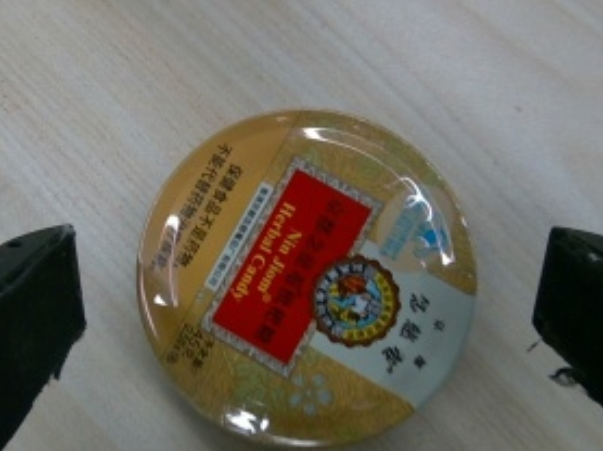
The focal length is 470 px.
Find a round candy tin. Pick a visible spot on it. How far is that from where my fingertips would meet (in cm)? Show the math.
Where the fingertips would meet: at (303, 239), depth ≈ 11.2 cm
Round candy tin: at (309, 280), depth ≈ 9.9 cm
Forward = object depth − fingertip depth = 9.9 − 11.2 = -1.3 cm
Right of the fingertips ≈ 0.0 cm
Down from the fingertips ≈ 0.8 cm
Total distance = √(forward² + right² + down²) = √((-1.3)² + 0.0² + 0.8²) = 1.5 cm
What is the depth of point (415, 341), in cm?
9.7
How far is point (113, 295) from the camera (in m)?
0.12
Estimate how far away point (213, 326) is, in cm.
9.9
